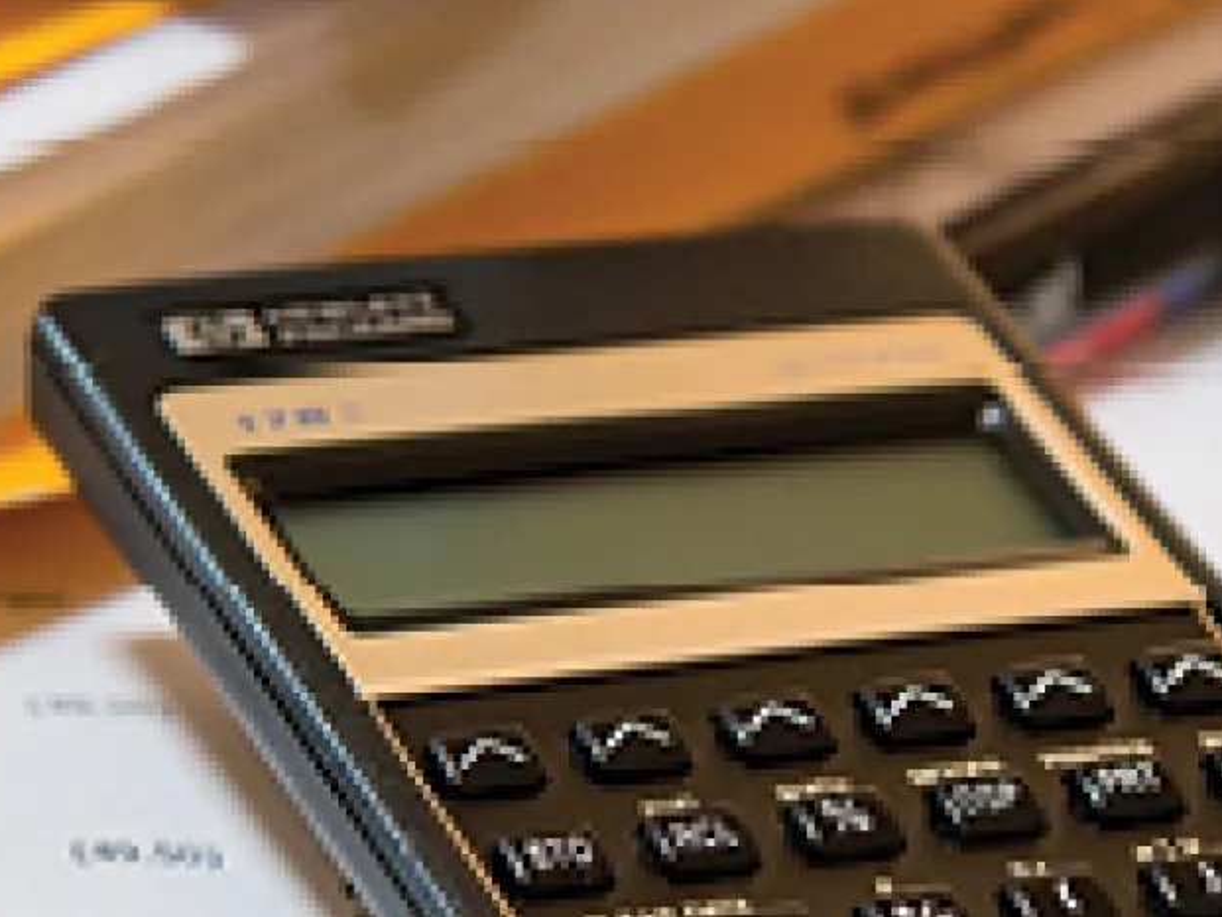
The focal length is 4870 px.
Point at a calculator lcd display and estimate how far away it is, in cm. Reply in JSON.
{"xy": [666, 512], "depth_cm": 37.8}
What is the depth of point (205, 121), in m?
0.41
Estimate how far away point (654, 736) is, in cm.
35.5
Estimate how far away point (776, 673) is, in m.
0.36
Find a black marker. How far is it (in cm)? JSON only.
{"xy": [1213, 199], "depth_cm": 44.8}
